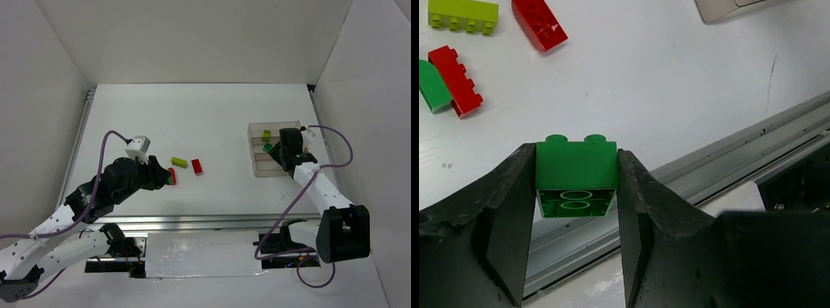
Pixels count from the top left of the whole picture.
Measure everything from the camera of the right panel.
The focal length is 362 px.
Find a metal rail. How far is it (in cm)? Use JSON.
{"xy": [757, 158], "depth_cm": 51.2}
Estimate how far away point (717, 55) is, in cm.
50.2
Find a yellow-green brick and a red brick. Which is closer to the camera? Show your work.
Yellow-green brick: pixel (464, 14), depth ≈ 33.7 cm
Red brick: pixel (538, 20), depth ≈ 38.1 cm
Comparison: 33.7 < 38.1
Answer: yellow-green brick
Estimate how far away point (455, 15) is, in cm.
33.3
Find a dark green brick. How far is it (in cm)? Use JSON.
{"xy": [575, 179], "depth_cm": 13.5}
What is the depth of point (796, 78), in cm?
56.5
